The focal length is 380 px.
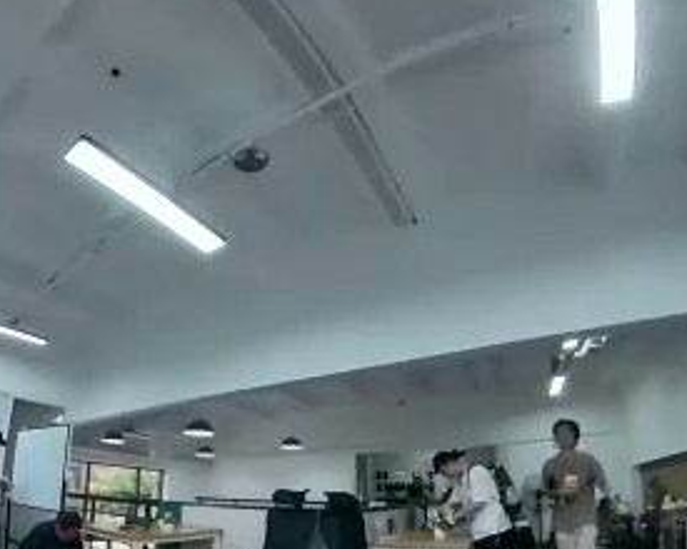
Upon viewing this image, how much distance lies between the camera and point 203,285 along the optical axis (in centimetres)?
441.9

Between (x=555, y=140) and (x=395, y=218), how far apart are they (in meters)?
1.427

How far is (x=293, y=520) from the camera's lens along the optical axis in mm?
2430

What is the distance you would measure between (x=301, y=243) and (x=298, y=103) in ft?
5.202

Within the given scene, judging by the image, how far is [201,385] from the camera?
378.2cm

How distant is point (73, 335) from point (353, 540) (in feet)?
18.398

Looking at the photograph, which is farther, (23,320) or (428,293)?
(23,320)

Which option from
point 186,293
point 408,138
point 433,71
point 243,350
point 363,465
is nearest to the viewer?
point 433,71

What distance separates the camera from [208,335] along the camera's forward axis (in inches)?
159.74

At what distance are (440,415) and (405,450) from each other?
0.771 m

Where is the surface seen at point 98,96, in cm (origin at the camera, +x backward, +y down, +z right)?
(-238.6, -139.1, -161.7)

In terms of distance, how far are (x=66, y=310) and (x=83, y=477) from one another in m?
2.564

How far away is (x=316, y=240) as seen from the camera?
3.961 meters

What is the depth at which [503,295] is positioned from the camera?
2.944 metres

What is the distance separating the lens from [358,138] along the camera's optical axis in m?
2.834

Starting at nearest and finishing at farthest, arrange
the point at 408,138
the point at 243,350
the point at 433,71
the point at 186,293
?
1. the point at 433,71
2. the point at 408,138
3. the point at 243,350
4. the point at 186,293

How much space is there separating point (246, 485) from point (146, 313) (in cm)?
301.0

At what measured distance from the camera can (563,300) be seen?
2742 millimetres

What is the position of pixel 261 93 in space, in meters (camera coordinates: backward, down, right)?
(-2.637, -1.274, -0.514)

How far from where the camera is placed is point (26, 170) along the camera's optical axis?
8.884 feet

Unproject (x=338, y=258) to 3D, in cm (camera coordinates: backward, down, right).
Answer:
(-375.5, -15.6, -4.6)

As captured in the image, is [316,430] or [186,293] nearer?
[186,293]

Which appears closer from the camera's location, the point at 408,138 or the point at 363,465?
the point at 408,138
